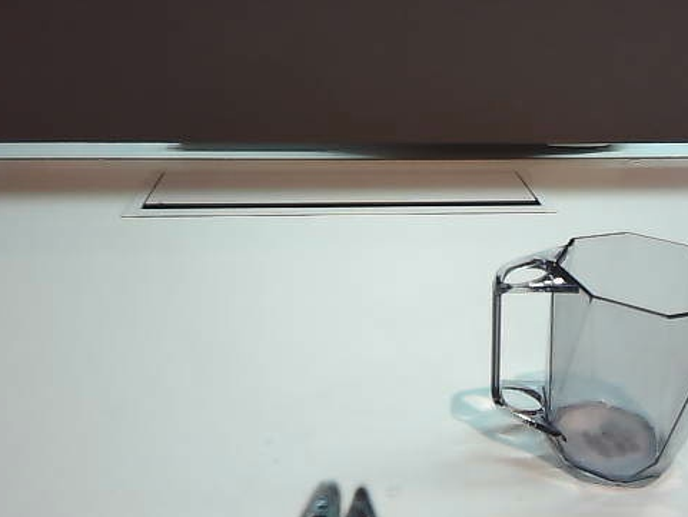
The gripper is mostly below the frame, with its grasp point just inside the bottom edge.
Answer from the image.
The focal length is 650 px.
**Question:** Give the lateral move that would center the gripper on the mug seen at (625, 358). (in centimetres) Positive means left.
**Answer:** -10.1

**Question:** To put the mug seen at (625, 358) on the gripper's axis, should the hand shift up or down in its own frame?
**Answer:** down

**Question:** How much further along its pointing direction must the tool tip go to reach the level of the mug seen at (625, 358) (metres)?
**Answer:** 0.158

